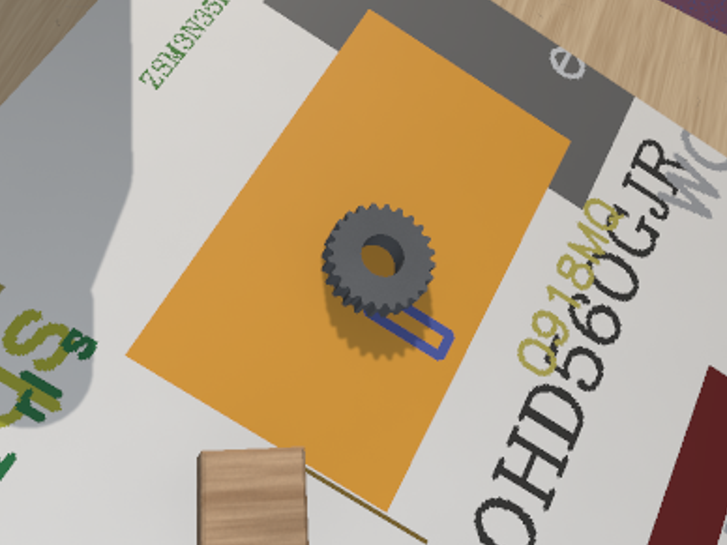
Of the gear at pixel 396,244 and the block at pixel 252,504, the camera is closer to the block.
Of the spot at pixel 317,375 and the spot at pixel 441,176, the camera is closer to the spot at pixel 317,375.
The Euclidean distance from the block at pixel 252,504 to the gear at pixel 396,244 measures 10.3cm.
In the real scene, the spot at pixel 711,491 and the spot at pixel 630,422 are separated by 3.9cm, point to point.
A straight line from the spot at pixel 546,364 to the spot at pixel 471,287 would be 3.9cm long.
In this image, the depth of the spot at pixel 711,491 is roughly 26.9cm.
